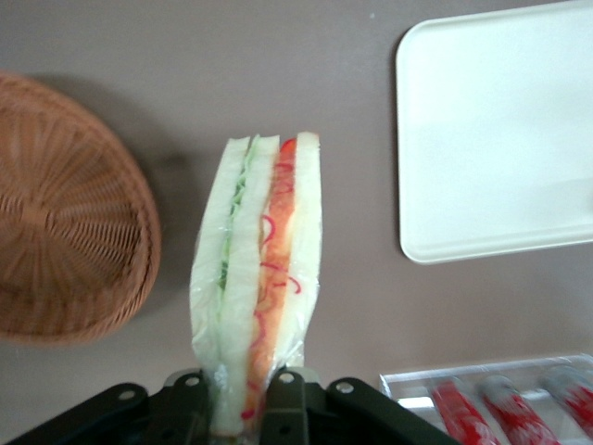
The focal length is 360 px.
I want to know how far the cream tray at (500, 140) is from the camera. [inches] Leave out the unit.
15.9
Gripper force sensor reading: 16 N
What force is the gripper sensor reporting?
The gripper force sensor reports 16 N.
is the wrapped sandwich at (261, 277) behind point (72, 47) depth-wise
no
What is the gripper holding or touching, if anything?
A wrapped sandwich
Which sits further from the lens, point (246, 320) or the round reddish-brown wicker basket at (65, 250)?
round reddish-brown wicker basket at (65, 250)
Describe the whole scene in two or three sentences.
A black gripper holds a sandwich in clear wrap above a plain grey-brown surface. A round woven basket is on the left and a pale tray is at the upper right. A clear container with red, can-like items sits in the lower right corner.
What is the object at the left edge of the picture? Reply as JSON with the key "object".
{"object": "round wicker basket"}
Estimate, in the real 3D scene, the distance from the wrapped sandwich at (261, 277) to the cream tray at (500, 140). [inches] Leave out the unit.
15.0
